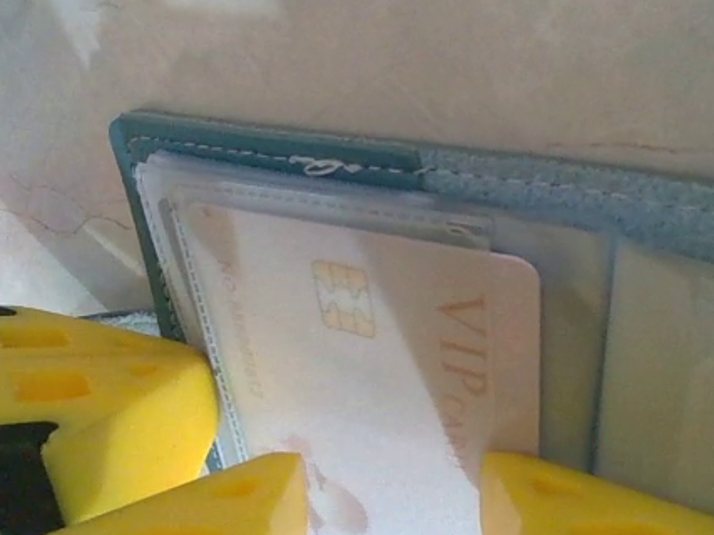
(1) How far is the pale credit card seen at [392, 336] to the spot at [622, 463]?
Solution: 3.4 centimetres
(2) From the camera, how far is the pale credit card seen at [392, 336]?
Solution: 9.2 centimetres
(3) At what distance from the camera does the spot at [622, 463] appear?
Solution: 8.2 centimetres
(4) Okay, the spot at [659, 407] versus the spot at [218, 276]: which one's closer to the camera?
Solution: the spot at [659, 407]
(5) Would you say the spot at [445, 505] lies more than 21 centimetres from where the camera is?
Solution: no
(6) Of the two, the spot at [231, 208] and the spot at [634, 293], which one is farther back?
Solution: the spot at [231, 208]
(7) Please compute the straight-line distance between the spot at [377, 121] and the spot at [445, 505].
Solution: 6.1 centimetres
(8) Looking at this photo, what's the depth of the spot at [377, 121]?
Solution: 8.3 centimetres
